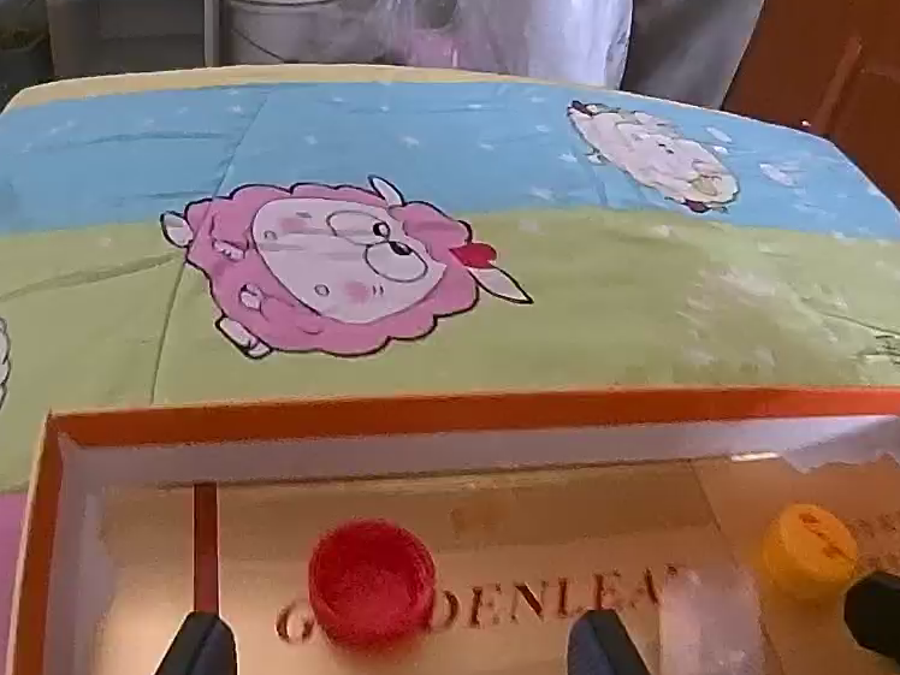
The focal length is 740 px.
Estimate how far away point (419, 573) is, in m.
0.177
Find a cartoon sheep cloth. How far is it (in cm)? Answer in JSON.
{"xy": [337, 270], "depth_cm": 26.4}
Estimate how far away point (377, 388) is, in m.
0.231
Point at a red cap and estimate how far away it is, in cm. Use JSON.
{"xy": [369, 574], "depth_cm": 18.0}
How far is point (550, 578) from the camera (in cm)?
19.0
